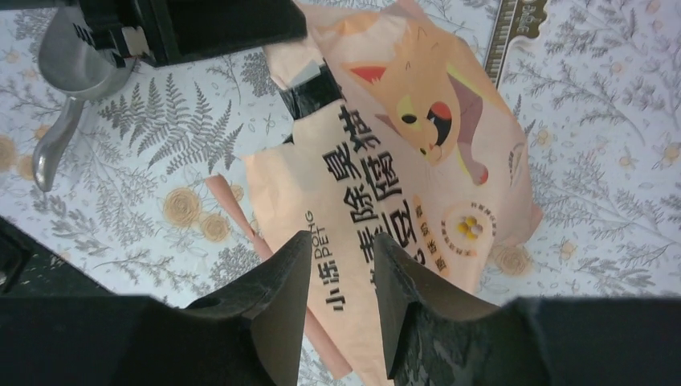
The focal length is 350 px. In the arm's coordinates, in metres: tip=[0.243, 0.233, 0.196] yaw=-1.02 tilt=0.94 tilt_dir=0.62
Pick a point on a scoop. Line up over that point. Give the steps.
Scoop: pixel (76, 71)
Where the gripper would land: (352, 233)
Gap right in the image ≈ -0.290 m
Gap up in the image ≈ 0.160 m
Image right, in the arm's axes = (cos(yaw), sin(yaw)) = (cos(-1.02), sin(-1.02)) = (0.523, -0.852)
Image up, in the arm's axes = (-sin(yaw), cos(yaw)) = (0.852, 0.523)
Move = gap right · image right + gap up · image up = -0.290 · (0.523, -0.852) + 0.160 · (0.852, 0.523) = (-0.015, 0.331) m
Goal = tip + move = (0.243, 0.233) + (-0.015, 0.331) = (0.228, 0.564) m
Length of the move = √((-0.015)² + 0.331²) = 0.331 m
Lined up before moving (within 0.02 m)? 0.331 ≥ 0.02, so no
